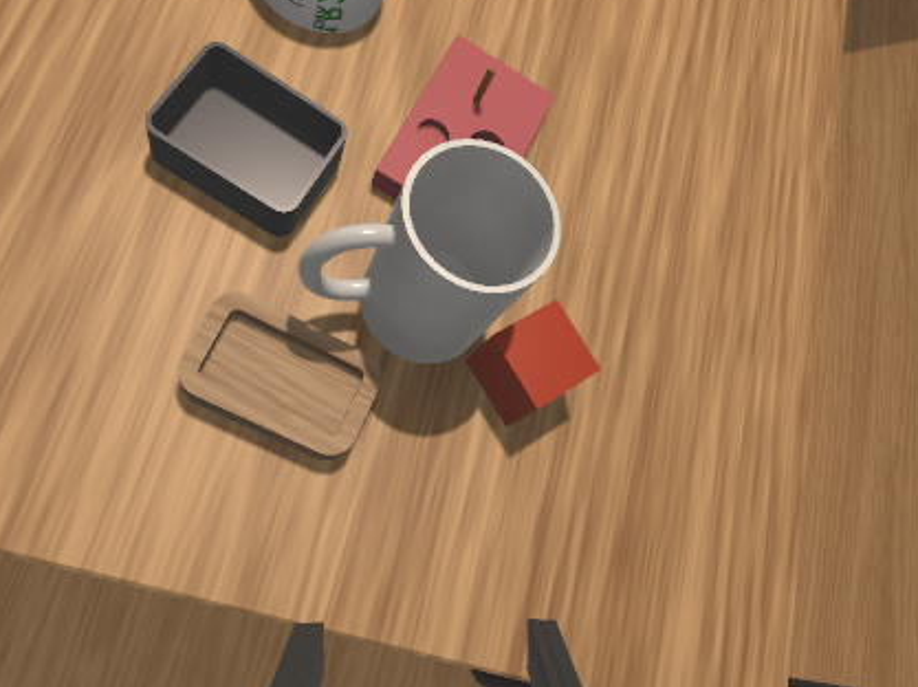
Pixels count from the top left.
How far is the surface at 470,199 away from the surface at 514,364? around 8.1 cm
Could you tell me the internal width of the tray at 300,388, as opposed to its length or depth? around 3.7 cm
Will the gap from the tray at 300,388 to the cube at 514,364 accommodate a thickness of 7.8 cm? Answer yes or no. no
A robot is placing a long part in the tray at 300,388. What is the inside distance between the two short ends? around 6.9 cm
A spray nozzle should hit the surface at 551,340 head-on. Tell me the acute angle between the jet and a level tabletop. around 90 degrees
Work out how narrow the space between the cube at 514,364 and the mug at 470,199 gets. around 0.4 cm
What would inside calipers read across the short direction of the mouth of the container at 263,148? around 5.8 cm
